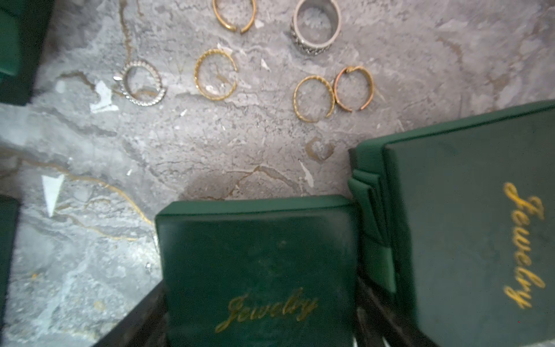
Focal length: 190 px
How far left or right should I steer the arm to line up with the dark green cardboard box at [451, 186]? right 0.063 m
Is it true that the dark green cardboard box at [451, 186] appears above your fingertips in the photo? yes
